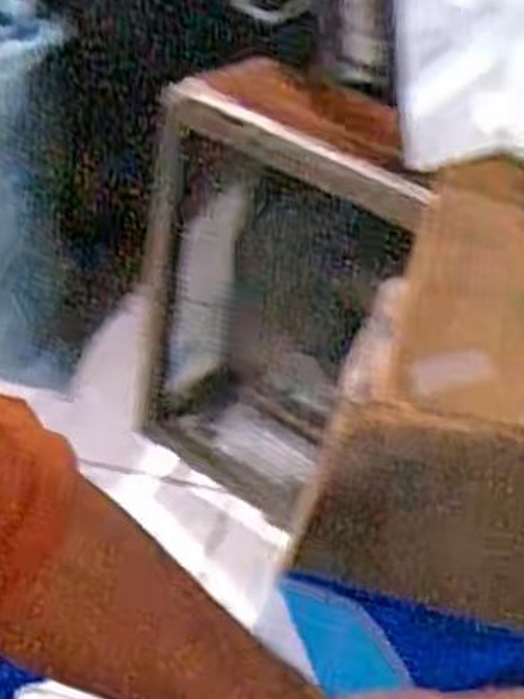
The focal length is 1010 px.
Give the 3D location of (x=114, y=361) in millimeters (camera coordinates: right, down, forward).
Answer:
(-263, 24, 1811)

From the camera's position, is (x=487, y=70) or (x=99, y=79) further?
(x=99, y=79)

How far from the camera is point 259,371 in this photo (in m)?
1.691

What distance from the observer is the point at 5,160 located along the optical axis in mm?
1640

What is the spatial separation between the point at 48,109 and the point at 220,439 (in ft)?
1.974

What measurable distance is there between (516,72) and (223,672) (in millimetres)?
739

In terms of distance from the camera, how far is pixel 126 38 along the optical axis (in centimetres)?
153.8

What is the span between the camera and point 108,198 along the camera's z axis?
1637 millimetres

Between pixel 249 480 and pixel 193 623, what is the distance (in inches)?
42.84

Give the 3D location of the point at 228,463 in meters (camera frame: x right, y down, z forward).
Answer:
(-0.053, 0.185, 1.610)

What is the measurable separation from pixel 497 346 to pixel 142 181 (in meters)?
0.851

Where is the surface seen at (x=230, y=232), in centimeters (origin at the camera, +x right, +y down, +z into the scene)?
(-4.6, -17.1, 152.1)

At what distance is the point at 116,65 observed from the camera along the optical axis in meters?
1.512

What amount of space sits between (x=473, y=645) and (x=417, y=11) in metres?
0.742

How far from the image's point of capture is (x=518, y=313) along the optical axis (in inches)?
34.13

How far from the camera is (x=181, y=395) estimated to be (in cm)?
178.4

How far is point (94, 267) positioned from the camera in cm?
172.9

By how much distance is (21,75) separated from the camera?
154.9 centimetres

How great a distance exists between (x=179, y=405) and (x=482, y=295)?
0.971m
